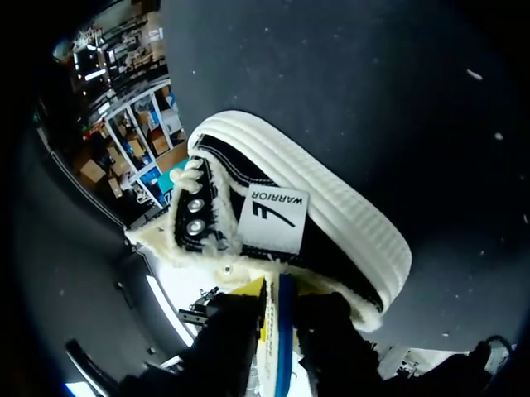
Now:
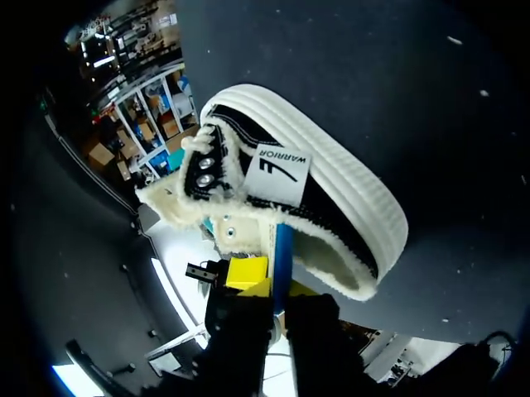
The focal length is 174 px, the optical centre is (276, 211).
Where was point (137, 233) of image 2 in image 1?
[130, 250]
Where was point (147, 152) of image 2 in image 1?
[138, 169]
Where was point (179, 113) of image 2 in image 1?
[168, 130]
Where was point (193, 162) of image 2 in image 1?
[182, 204]
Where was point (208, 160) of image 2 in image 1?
[197, 202]
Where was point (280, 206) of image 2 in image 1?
[278, 257]
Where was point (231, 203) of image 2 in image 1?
[226, 256]
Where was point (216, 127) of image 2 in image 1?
[204, 161]
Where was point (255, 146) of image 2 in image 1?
[246, 185]
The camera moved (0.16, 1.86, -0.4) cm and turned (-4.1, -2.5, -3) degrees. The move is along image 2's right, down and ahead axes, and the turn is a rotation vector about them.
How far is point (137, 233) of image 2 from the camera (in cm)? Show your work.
Same point in image 1: (130, 250)
Lens distortion: too large to triangulate
Estimated depth ≈ 309.8 cm
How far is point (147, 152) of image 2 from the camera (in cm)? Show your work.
Same point in image 1: (138, 169)
Lens distortion: too large to triangulate
Estimated depth ≈ 214.0 cm
